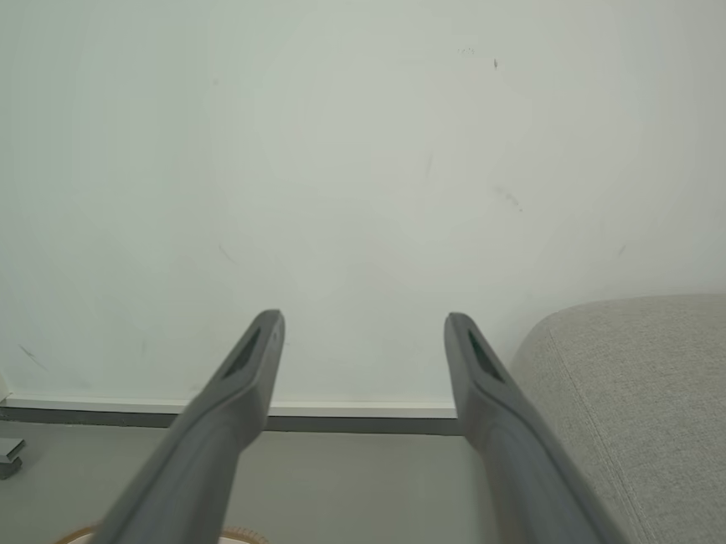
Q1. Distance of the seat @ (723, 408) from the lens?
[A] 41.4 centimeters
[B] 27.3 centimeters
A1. [B]

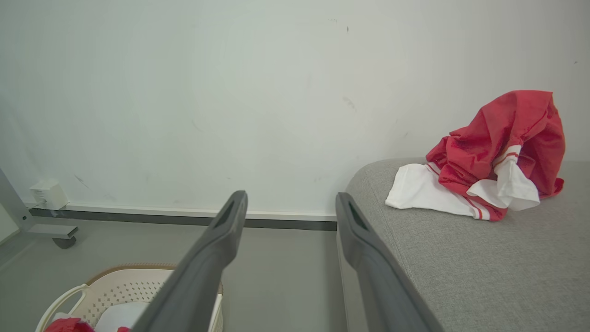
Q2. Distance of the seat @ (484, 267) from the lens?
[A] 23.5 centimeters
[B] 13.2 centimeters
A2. [A]

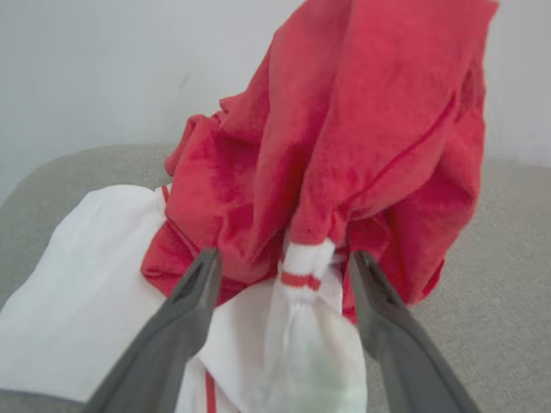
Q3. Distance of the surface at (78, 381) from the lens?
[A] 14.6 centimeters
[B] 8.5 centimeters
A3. [A]

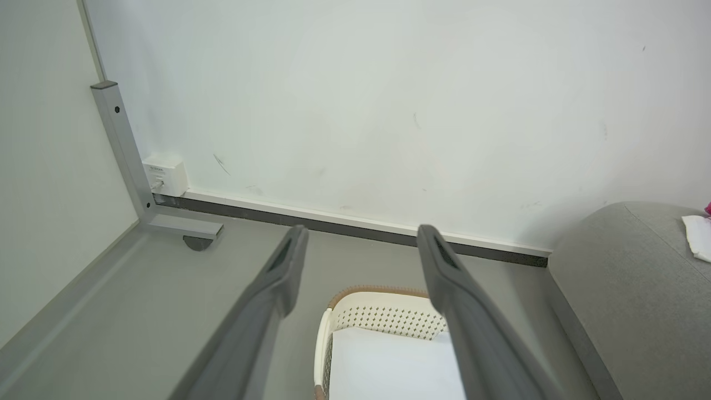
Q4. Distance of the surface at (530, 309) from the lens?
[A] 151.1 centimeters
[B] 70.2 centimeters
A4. [B]

